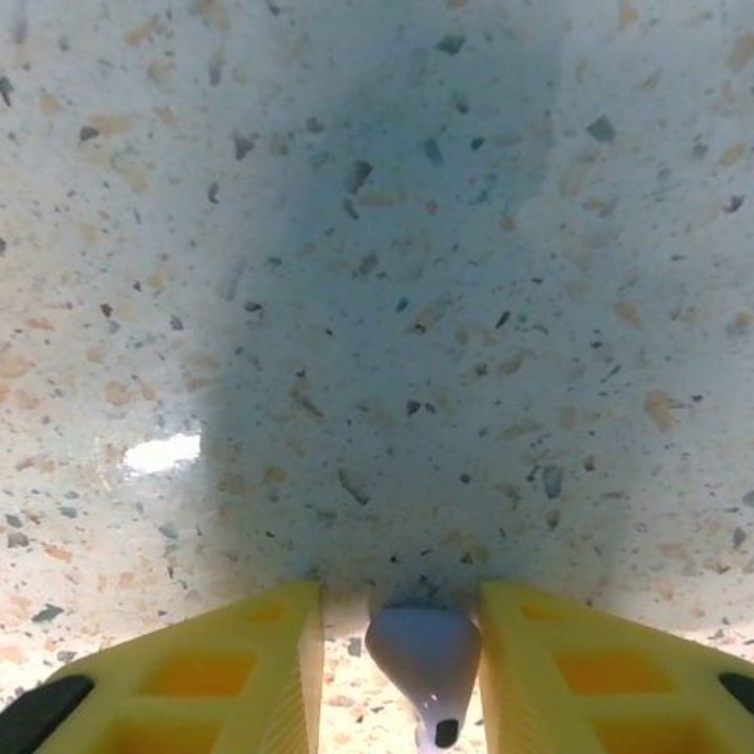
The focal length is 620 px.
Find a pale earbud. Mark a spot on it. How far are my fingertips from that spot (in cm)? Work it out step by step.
Where the fingertips would meet: at (400, 611), depth ≈ 9.3 cm
Pale earbud: at (426, 651), depth ≈ 8.5 cm
Ahead = object depth − fingertip depth = 8.5 − 9.3 = -0.8 cm
Right of the fingertips ≈ 0.3 cm
Down from the fingertips ≈ 0.3 cm
Straight-line distance = √(ahead² + right² + down²) = √((-0.8)² + 0.3² + 0.3²) = 0.9 cm
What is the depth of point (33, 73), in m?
0.063
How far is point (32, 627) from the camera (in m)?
0.095
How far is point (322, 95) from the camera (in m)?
0.063
